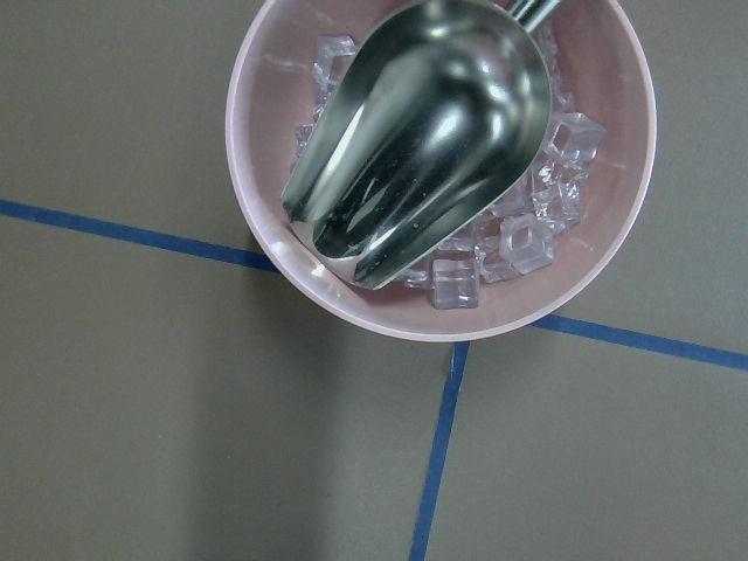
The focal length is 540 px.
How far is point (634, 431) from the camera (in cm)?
34.8
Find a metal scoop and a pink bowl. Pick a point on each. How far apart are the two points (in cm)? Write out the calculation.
Metal scoop: pixel (433, 123), depth ≈ 26.1 cm
Pink bowl: pixel (603, 64), depth ≈ 27.5 cm
Gap in the image plane ≈ 9.5 cm
Depth gap = 27.5 − 26.1 = 1.4 cm
Total distance = √(gap in the image plane² + depth gap²) = √(9.5² + 1.4²) = 9.6 cm
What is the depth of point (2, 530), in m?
0.356
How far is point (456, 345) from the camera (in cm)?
35.0
